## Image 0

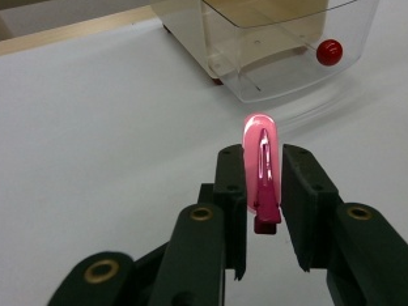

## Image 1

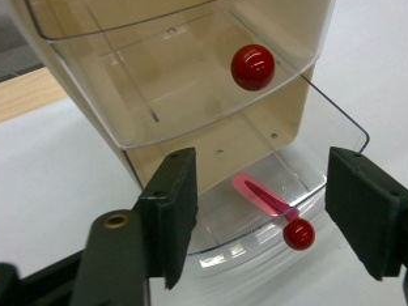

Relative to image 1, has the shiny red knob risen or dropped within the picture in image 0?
risen
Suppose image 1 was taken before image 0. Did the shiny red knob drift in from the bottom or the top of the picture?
the bottom
